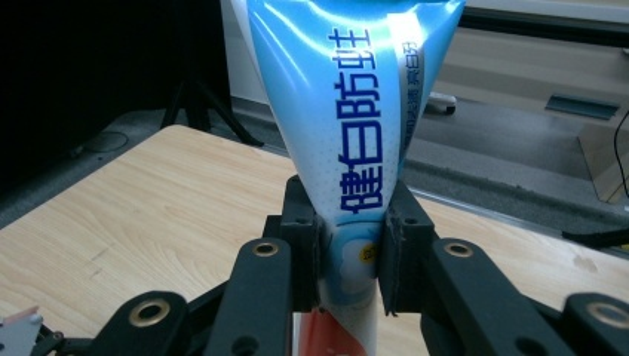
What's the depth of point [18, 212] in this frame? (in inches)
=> 49.5
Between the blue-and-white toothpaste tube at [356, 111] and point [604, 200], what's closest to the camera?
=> blue-and-white toothpaste tube at [356, 111]
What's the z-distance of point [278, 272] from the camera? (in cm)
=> 6.4
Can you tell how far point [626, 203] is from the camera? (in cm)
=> 134.6
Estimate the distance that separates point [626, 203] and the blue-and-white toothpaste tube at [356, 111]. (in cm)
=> 182.9
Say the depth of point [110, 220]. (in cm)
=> 43.4
